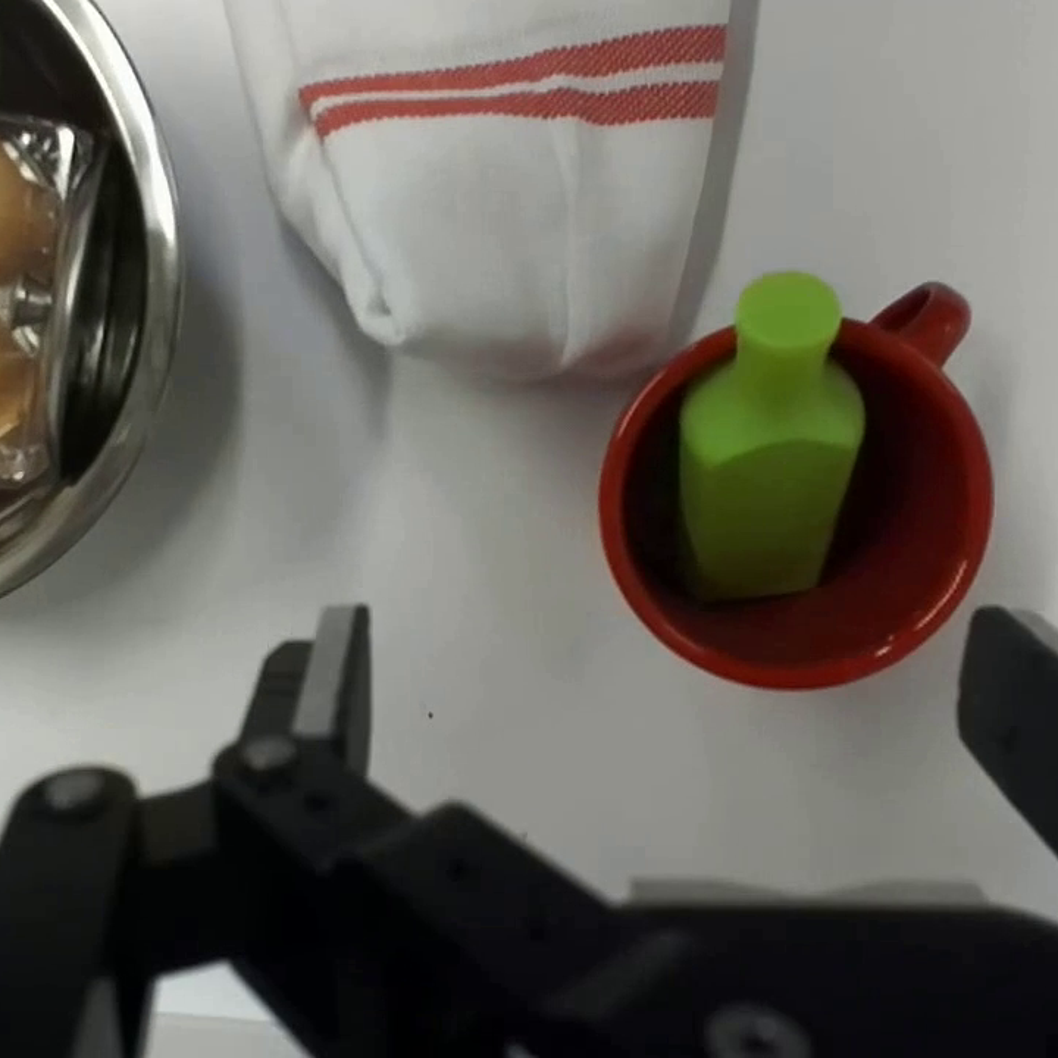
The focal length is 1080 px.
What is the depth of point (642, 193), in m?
0.30
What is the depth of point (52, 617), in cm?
36.6
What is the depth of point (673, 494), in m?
0.30
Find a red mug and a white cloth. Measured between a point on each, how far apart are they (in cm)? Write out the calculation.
Red mug: pixel (905, 579), depth ≈ 27.3 cm
White cloth: pixel (501, 237), depth ≈ 28.2 cm
Difference across the image ≈ 13.6 cm
Depth difference = 28.2 - 27.3 = 0.9 cm
Straight-line distance = sqrt(difference across the image^2 + depth difference^2) = sqrt(13.6^2 + 0.9^2) = 13.6 cm
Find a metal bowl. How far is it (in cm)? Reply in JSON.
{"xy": [163, 315], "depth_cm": 28.3}
